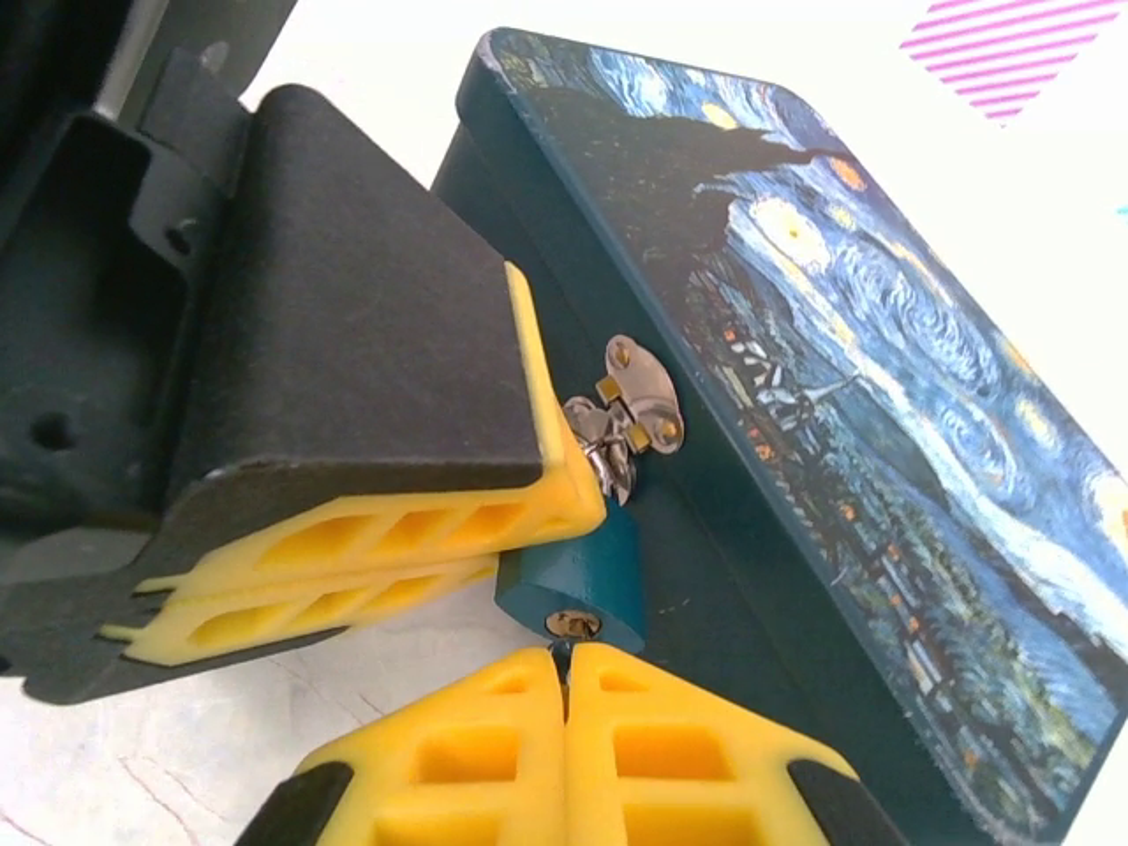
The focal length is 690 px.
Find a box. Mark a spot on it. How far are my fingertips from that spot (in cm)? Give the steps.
Where the fingertips would meet: pixel (566, 686), depth ≈ 9.3 cm
Box: pixel (883, 524), depth ≈ 11.9 cm
Forward = object depth − fingertip depth = 11.9 − 9.3 = 2.6 cm
Right of the fingertips ≈ 5.5 cm
Down from the fingertips ≈ -1.8 cm
Total distance = √(forward² + right² + down²) = √(2.6² + 5.5² + (-1.8)²) = 6.3 cm
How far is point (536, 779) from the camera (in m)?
0.061
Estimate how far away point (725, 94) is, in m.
0.185
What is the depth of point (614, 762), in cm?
6.4
